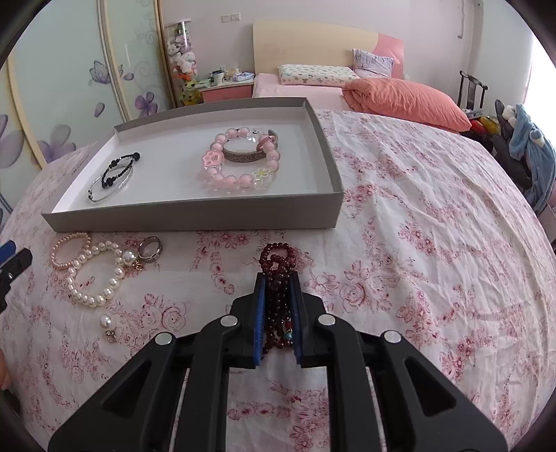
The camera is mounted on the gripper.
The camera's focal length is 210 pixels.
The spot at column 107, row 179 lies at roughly 20 cm from the camera.
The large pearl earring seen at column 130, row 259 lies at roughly 13 cm from the camera.
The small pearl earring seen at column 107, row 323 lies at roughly 10 cm from the camera.
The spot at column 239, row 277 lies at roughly 13 cm from the camera.
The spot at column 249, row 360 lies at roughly 6 cm from the camera.
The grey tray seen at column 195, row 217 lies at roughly 14 cm from the camera.
